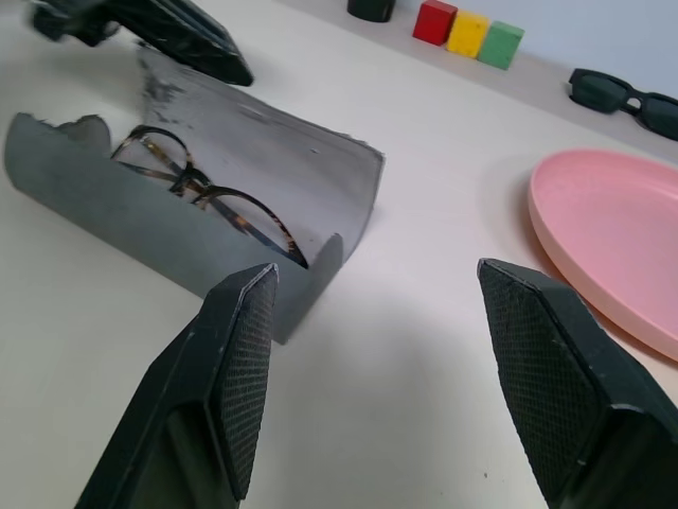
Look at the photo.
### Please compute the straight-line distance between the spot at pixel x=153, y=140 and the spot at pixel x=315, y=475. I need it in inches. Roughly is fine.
approximately 8 in

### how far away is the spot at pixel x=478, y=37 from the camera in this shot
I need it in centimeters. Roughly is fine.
approximately 50 cm

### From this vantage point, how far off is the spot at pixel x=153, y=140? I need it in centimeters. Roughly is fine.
approximately 24 cm

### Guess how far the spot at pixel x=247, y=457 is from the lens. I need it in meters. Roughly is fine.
approximately 0.07 m

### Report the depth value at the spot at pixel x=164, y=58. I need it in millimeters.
approximately 230 mm

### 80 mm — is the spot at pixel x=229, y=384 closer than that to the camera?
yes

